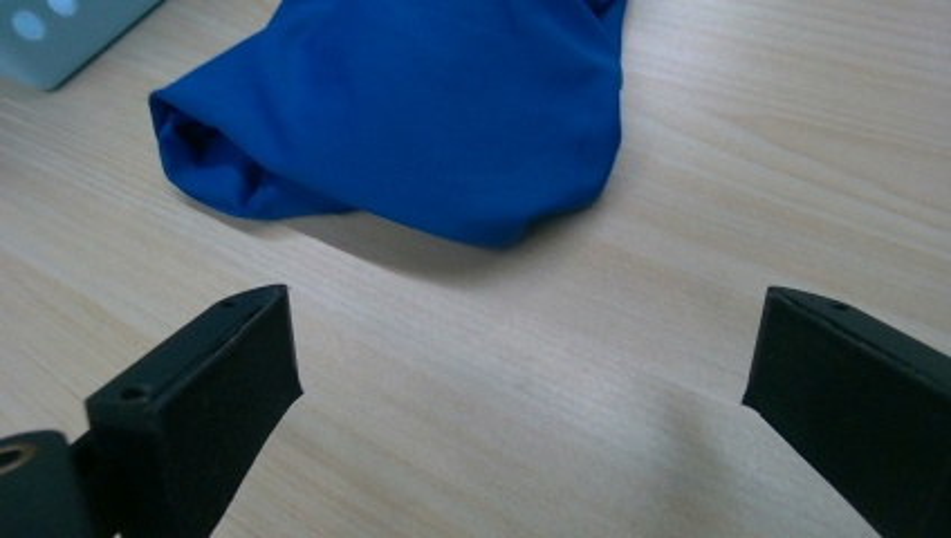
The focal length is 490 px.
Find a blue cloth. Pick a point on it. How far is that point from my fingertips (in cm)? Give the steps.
Where the fingertips would meet: at (513, 297), depth ≈ 11.2 cm
Blue cloth: at (418, 110), depth ≈ 13.4 cm
Forward = object depth − fingertip depth = 13.4 − 11.2 = 2.2 cm
Right of the fingertips ≈ -2.4 cm
Down from the fingertips ≈ -5.0 cm
Straight-line distance = √(forward² + right² + down²) = √(2.2² + (-2.4)² + (-5.0)²) = 6.0 cm
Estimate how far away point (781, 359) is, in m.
0.080
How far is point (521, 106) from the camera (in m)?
0.137
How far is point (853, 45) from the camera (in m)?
0.169
